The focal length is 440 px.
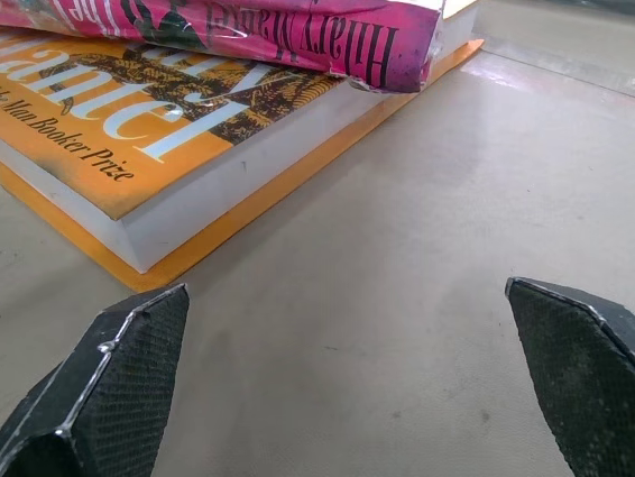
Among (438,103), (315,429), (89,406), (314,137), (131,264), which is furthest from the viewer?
(438,103)

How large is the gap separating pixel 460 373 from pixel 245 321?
0.180ft

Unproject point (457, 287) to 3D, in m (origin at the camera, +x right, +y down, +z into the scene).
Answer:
(0.039, 0.014, 0.125)

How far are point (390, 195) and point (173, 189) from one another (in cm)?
7.6

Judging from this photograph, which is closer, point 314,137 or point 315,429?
point 315,429

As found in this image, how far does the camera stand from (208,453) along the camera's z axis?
0.089 meters

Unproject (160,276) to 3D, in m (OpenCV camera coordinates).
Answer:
(-0.043, 0.010, 0.118)

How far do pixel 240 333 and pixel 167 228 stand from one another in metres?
0.033

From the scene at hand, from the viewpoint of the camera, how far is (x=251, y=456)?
0.294 ft

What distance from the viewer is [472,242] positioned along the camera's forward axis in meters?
0.139

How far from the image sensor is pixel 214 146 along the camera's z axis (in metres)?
0.115

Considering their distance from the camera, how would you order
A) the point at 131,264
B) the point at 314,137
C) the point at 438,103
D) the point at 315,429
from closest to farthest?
1. the point at 315,429
2. the point at 131,264
3. the point at 314,137
4. the point at 438,103

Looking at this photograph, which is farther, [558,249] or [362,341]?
[558,249]

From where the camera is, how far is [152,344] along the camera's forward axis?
80mm

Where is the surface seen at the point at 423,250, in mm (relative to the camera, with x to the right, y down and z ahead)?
(32, 4, 135)

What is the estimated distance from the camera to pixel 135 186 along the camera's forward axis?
0.102 meters

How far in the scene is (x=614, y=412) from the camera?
6.6 centimetres

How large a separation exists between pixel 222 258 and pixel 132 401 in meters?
0.062

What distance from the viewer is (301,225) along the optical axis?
0.140 m

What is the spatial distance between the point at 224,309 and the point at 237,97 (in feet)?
0.212

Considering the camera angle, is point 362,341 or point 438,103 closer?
point 362,341

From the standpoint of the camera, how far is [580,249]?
0.452ft

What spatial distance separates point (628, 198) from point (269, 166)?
4.99 inches
